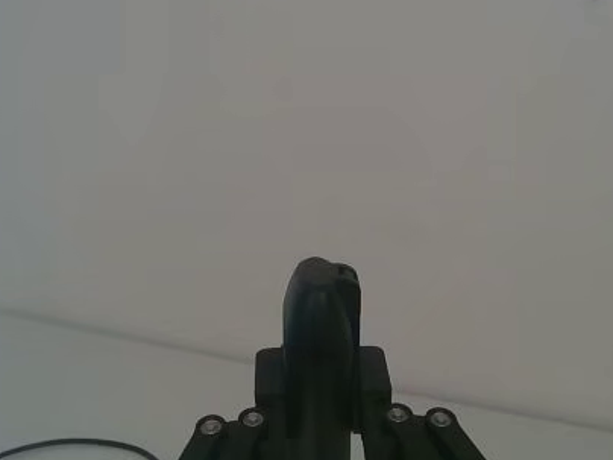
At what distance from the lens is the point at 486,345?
55.8 cm

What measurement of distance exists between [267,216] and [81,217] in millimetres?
243

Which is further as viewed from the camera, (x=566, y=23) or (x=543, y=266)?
(x=543, y=266)

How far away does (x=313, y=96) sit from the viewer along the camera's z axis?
0.532 metres

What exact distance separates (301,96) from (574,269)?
10.94 inches

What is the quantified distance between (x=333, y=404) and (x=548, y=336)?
43.8cm

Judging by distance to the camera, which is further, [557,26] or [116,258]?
[116,258]

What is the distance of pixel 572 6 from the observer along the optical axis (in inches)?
17.23

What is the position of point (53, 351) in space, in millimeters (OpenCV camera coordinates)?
(-294, 142, 683)

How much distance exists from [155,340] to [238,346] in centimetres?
11.5

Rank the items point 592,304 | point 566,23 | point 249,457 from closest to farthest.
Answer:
point 249,457 < point 566,23 < point 592,304

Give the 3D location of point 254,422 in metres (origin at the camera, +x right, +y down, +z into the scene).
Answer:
(-0.013, 0.047, 0.145)

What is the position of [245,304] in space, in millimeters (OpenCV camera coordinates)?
(-67, 81, 647)

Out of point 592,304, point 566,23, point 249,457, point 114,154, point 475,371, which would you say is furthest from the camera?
point 114,154

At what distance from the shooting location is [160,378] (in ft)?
2.043

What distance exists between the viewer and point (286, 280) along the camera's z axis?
61.5 centimetres

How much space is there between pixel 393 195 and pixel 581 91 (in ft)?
0.562

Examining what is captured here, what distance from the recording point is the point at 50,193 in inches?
27.29

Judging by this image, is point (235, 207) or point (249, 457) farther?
point (235, 207)

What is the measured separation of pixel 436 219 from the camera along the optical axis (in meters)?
0.532

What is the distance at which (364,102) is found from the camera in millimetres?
517

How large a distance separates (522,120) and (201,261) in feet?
1.165

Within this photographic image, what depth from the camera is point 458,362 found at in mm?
575
